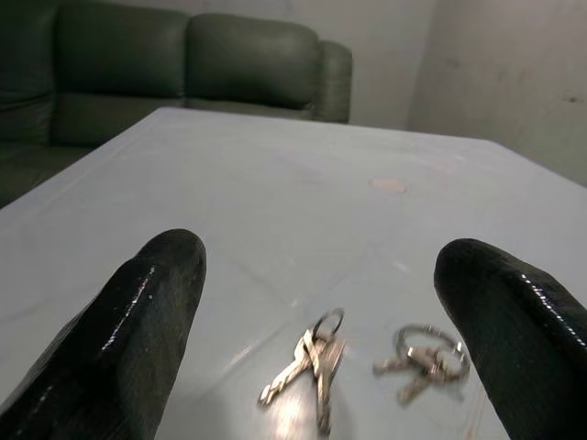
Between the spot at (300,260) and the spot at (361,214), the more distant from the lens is the spot at (361,214).
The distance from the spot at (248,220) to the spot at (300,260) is 7.9 centimetres.
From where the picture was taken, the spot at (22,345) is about 19.4 centimetres away.
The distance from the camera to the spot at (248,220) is 35.0 centimetres.
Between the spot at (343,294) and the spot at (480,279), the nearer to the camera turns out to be the spot at (480,279).
